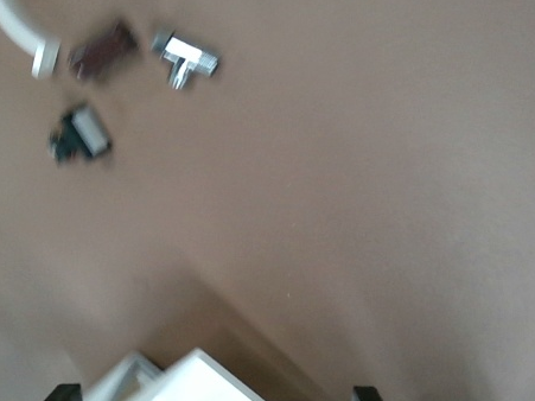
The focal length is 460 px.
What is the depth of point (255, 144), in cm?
43.3
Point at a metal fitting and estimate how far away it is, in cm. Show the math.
Pixel: (190, 59)
Edges: (152, 49), (206, 76)
Size in pixels = sqrt((206 - 152)**2 + (76 - 49)**2) = 60 px
True size ~ 5.2 cm
Distance from the camera = focal length * true size / size in pixels = 460 * 5.2 / 60 = 39.9 cm
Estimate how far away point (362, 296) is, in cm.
48.3
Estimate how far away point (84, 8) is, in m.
0.412
